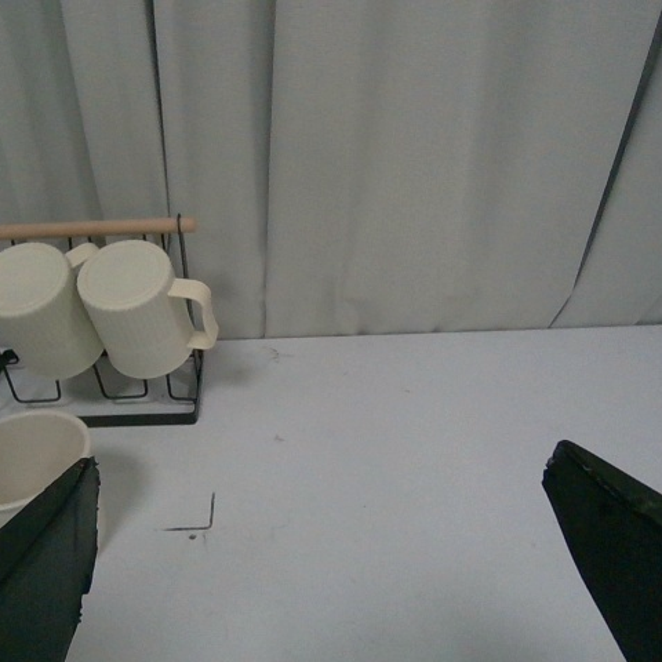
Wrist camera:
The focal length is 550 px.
1. L/R offset to the cup at (131, 290) from the tips?
From here, 102 mm to the left.
2. What is the depth value of the cup at (131, 290)?
Around 412 mm.
3. Going 610 mm along the direction the fingers point: short of the rack at (182, 406) still? Answer yes or no.
no
4. What's the z-distance of the wooden bar at (137, 226) from the camera?
479 mm.
5. Looking at the image, how far left or right of the fingertips is the rack at (182, 406)?
80 mm to the left to line up with the rack at (182, 406).
